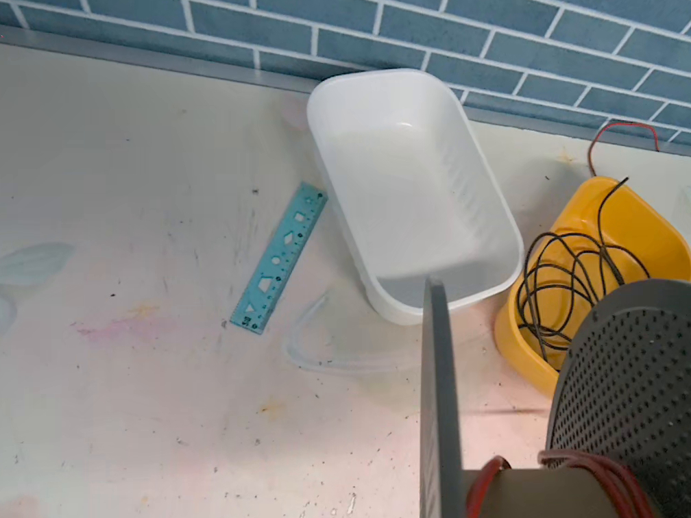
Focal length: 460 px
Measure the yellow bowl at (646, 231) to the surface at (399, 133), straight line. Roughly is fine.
31 cm.
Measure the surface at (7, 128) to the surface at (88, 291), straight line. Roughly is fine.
16 cm.
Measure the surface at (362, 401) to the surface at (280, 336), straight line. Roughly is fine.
9 cm.
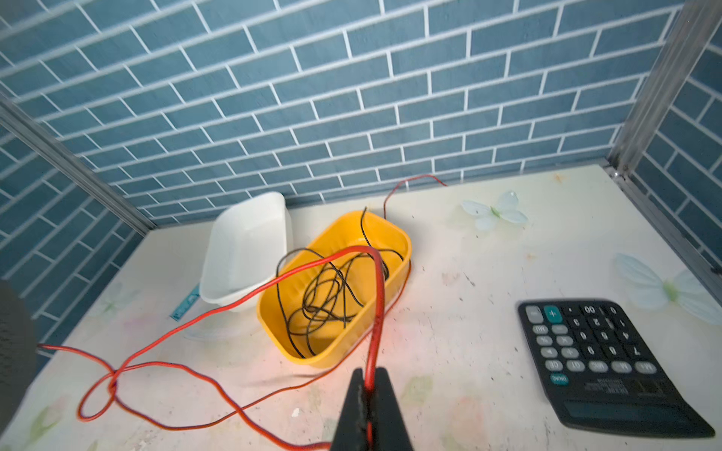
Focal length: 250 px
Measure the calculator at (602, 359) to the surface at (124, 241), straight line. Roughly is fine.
105 cm.
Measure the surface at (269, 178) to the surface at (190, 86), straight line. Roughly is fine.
22 cm.
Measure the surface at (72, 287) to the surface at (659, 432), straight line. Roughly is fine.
104 cm.
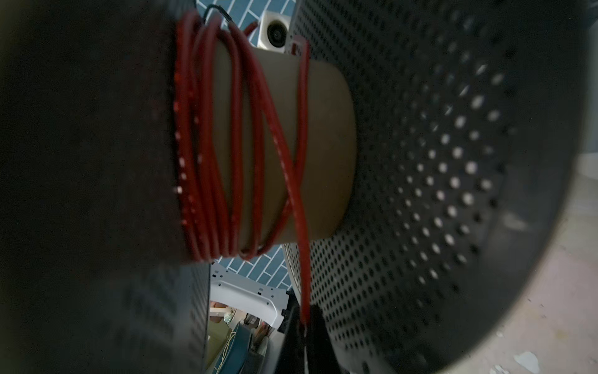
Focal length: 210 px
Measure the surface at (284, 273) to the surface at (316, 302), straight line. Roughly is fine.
74 cm.
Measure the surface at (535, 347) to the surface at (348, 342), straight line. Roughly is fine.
27 cm.
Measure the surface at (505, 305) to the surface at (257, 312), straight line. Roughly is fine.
49 cm.
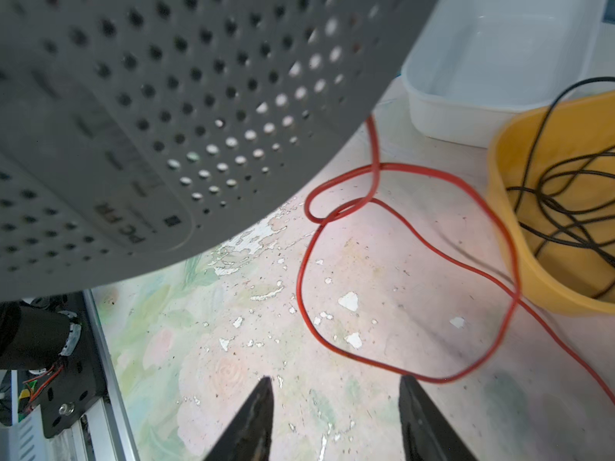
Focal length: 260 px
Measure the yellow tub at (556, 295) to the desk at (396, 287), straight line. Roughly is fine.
12 cm.
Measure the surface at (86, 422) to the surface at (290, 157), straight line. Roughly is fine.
40 cm.
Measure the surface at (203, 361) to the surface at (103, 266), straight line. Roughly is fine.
25 cm.
